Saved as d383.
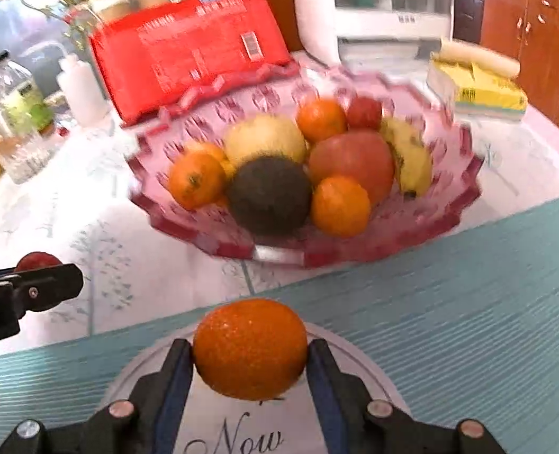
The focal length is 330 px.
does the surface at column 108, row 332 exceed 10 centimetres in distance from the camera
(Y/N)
Y.

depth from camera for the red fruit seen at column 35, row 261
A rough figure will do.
Roughly 14 centimetres.

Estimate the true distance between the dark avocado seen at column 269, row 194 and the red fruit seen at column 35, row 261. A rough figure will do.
Roughly 14 centimetres.

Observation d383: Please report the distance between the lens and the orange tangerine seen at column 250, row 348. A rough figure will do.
Roughly 10 centimetres.

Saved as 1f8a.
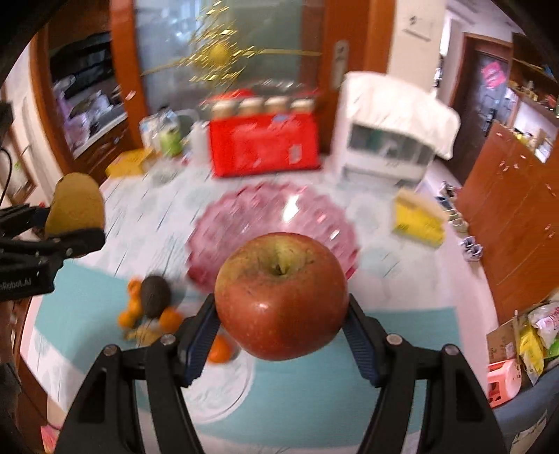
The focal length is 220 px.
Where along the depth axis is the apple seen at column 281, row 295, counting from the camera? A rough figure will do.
Roughly 8 centimetres.

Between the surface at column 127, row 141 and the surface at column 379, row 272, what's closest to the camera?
The surface at column 379, row 272.

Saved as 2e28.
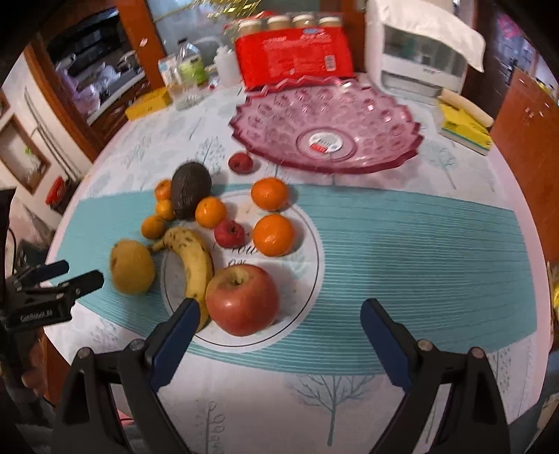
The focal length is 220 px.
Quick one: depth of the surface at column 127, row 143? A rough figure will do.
Roughly 44 centimetres.

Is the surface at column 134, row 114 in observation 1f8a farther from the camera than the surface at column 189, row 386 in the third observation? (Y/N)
Y.

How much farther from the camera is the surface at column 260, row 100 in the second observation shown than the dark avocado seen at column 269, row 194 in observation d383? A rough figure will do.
26 centimetres.

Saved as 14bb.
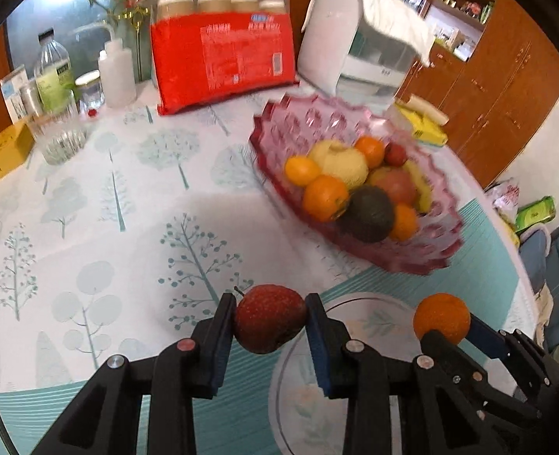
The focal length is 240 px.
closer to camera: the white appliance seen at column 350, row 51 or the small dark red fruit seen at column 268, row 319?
The small dark red fruit.

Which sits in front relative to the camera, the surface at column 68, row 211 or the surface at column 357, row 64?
The surface at column 68, row 211.

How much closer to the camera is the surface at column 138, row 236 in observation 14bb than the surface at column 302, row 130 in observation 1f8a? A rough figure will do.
28 centimetres.

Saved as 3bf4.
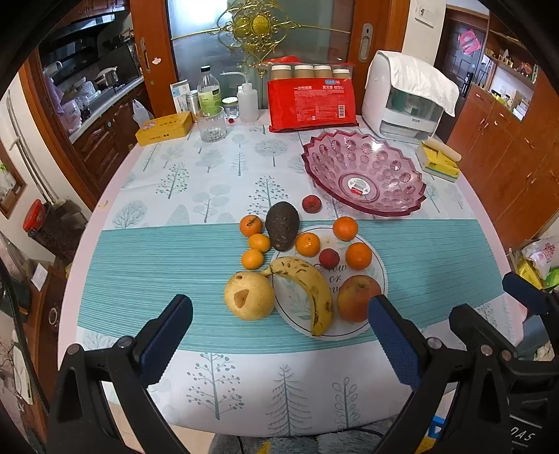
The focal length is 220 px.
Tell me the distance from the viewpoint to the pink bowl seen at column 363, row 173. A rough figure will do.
Roughly 48 centimetres.

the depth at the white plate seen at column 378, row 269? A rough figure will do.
Roughly 35 centimetres.

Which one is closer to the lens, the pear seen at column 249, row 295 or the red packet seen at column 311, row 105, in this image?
The pear.

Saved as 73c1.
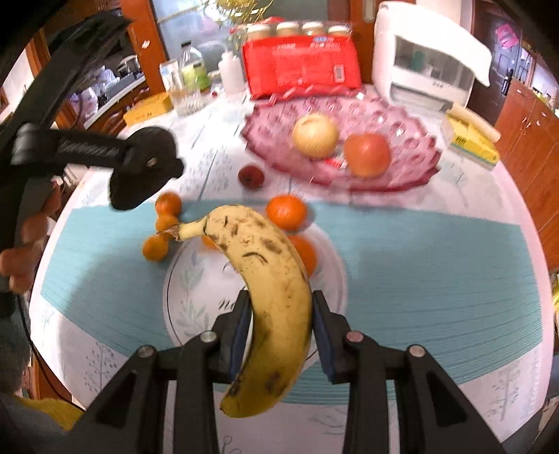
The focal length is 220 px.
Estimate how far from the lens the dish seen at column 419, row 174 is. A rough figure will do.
Roughly 20 centimetres.

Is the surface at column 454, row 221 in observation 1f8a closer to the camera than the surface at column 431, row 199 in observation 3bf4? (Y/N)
N.

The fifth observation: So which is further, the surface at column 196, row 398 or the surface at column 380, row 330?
The surface at column 196, row 398.

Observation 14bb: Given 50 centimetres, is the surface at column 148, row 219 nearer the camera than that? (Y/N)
Y.

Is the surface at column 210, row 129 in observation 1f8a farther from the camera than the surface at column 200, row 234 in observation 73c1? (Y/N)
Y.

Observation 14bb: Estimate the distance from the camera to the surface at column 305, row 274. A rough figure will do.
Roughly 23 centimetres.

